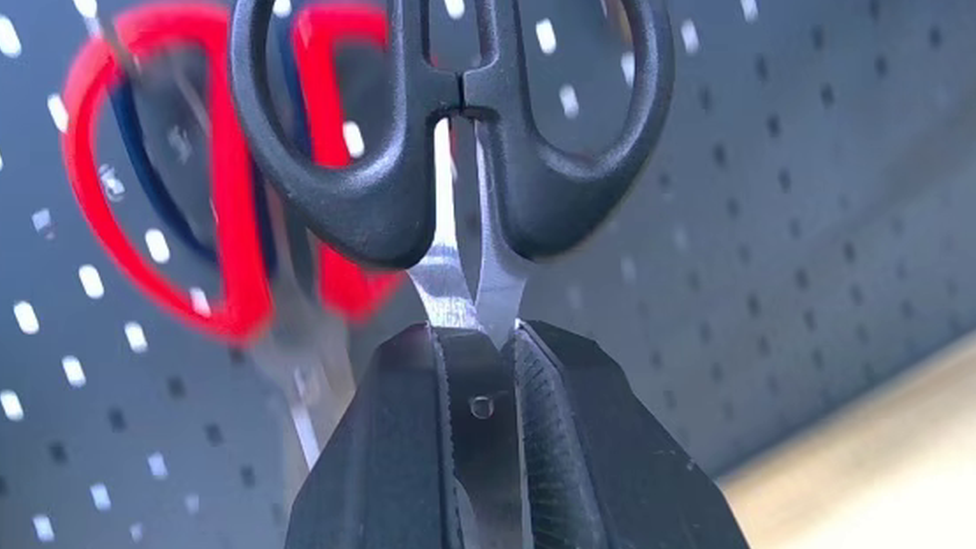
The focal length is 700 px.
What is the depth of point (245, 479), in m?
0.25
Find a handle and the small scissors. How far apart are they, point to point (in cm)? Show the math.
Handle: at (554, 194), depth ≈ 8.7 cm
Small scissors: at (421, 458), depth ≈ 6.8 cm
Difference across the image ≈ 3.3 cm
Depth difference = 8.7 − 6.8 = 1.9 cm
Distance = √(difference across the image² + depth difference²) = √(3.3² + 1.9²) = 3.8 cm
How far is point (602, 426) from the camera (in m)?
0.07
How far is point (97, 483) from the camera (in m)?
0.24
